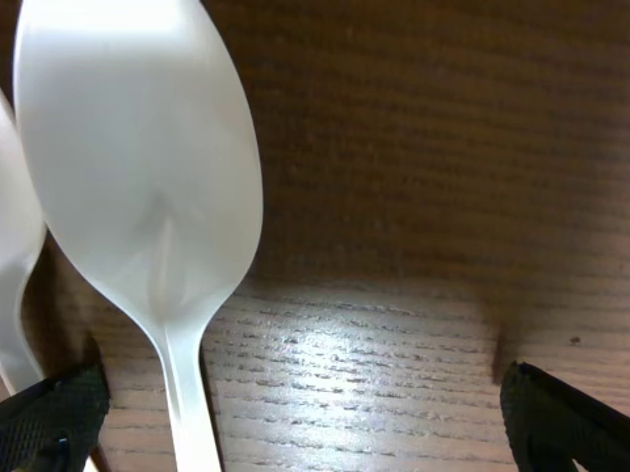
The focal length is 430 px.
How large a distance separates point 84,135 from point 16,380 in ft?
0.19

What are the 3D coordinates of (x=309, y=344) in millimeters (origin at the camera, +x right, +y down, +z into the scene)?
(-1, 24, 95)

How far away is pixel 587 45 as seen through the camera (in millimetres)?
77

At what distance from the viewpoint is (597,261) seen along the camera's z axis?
0.09 metres

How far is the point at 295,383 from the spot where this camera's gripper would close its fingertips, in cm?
0.3

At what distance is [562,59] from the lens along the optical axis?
0.253 ft

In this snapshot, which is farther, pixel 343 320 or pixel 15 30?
pixel 343 320

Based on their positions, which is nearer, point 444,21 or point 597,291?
point 444,21

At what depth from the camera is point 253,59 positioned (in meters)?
0.07

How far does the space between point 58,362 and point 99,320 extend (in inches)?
0.58

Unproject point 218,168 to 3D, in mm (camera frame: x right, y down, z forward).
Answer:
(-17, -12, 74)

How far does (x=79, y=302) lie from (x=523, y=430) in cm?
9.5

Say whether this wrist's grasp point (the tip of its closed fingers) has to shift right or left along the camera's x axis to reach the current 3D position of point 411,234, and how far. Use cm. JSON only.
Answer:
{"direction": "right", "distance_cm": 2.3}

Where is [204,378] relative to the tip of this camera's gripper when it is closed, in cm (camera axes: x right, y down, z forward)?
(-2.1, -0.1, 0.1)

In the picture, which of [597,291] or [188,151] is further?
[597,291]

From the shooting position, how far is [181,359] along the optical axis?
9.0 centimetres

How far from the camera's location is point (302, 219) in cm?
8.4

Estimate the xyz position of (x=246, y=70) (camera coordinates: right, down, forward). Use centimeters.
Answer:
(-1.2, -2.9, 7.4)

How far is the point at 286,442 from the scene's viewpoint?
0.10 meters

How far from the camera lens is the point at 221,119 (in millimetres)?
71

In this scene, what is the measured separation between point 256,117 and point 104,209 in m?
0.03

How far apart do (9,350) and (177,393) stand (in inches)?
1.39

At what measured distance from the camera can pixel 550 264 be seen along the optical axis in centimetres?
9.2

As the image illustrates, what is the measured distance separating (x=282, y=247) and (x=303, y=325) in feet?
0.06

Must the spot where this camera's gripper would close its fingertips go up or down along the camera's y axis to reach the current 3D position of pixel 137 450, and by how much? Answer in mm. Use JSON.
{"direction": "down", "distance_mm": 19}
